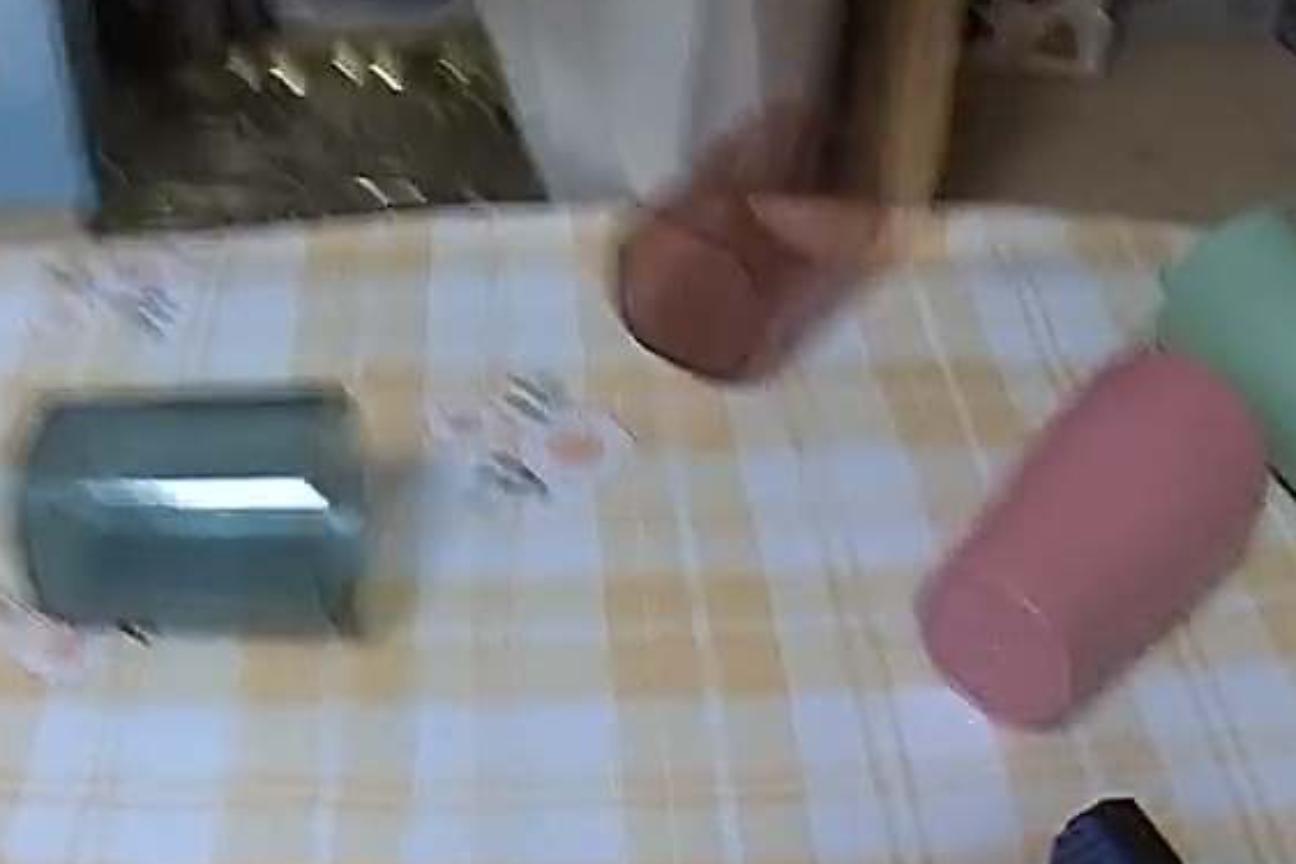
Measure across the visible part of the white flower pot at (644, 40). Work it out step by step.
Actual span ≈ 13.6 cm
Edges: (490, 35), (835, 17)
Span in pixels = √((835 - 490)² + (35 - 17)²) = 345 px
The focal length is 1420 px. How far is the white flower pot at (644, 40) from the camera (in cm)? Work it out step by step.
Distance = focal length × actual span / span in pixels = 1420 × 13.6 / 345 = 56.0 cm
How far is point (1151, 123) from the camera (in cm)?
69.7
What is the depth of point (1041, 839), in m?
0.34
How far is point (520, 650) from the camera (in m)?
0.40
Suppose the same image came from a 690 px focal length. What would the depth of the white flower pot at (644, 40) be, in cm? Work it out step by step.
Distance = focal length × actual span / span in pixels = 690 × 13.6 / 345 = 27.2 cm
